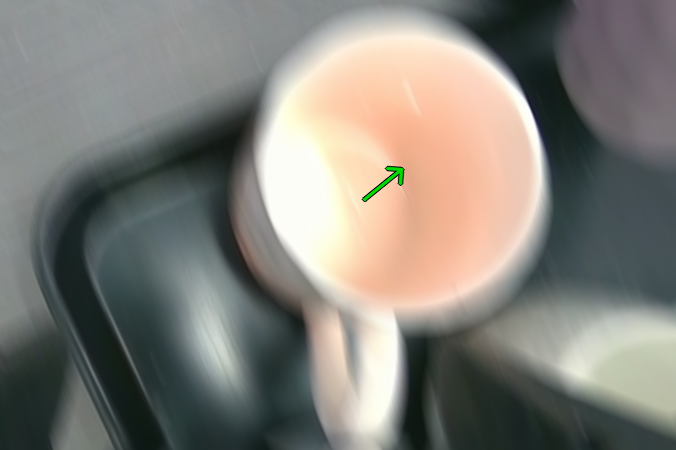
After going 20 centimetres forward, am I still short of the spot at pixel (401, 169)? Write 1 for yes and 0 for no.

0

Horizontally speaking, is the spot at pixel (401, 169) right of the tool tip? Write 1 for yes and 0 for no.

1

